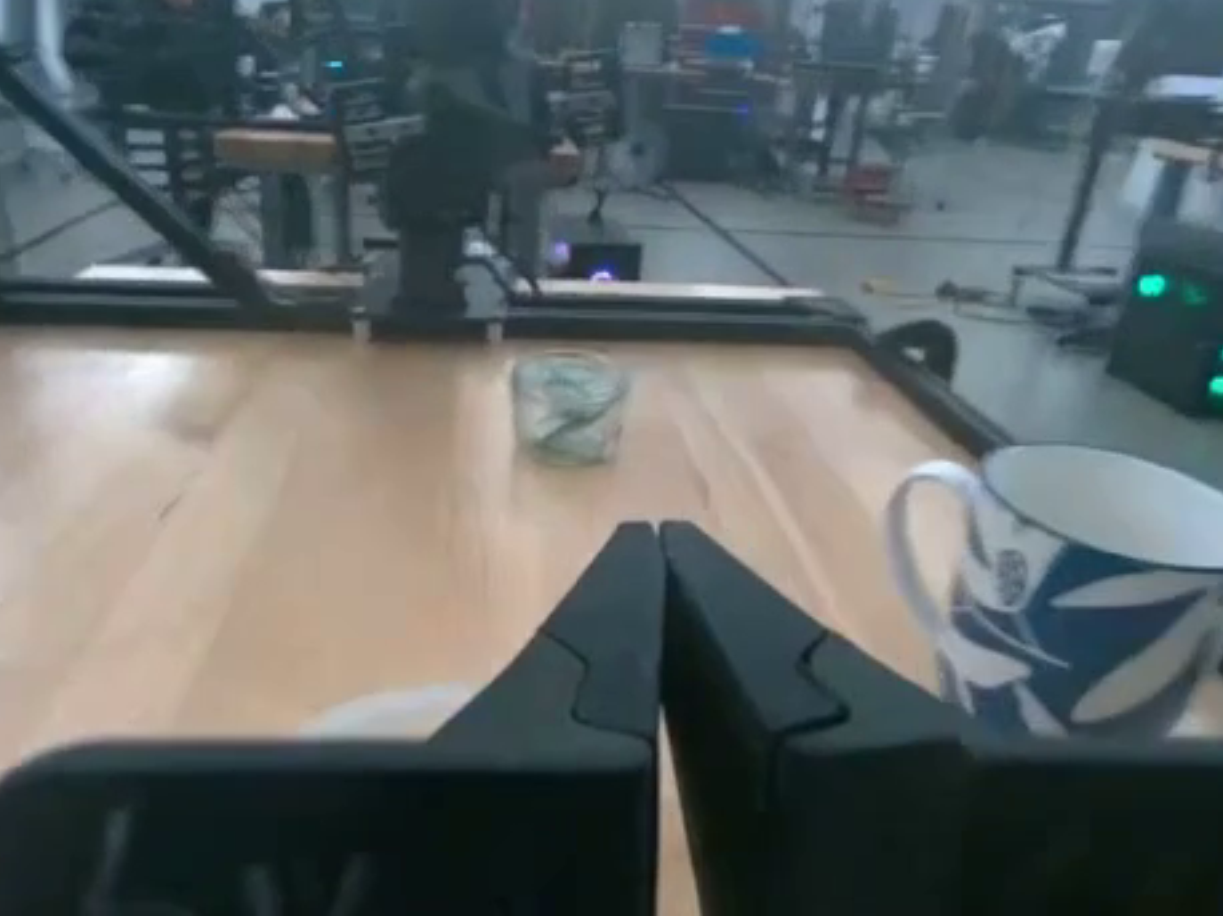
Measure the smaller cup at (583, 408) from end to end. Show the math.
Actual size ≈ 6.7 cm
Edge pixels: (514, 408), (623, 408)
Apparent size = 623 - 514 = 109 px
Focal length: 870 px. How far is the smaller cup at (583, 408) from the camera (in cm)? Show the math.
Depth = focal length × actual size / apparent size = 870 × 6.7 / 109 = 53.5 cm
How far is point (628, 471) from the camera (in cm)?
51.7
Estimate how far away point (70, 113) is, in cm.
64.1
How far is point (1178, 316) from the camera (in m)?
3.29
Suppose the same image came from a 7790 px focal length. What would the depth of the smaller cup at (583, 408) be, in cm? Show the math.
Depth = focal length × actual size / apparent size = 7790 × 6.7 / 109 = 478.8 cm
